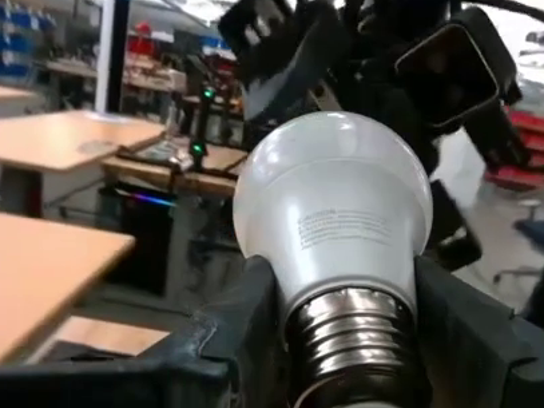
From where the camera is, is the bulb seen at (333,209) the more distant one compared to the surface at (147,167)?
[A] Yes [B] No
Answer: B
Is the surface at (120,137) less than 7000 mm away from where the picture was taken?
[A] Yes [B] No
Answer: A
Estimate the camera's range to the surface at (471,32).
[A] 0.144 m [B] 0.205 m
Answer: B
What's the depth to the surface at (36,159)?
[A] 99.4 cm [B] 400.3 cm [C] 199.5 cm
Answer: C
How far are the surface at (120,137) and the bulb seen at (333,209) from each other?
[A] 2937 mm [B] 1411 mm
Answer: A
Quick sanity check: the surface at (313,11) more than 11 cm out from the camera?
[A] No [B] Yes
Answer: B
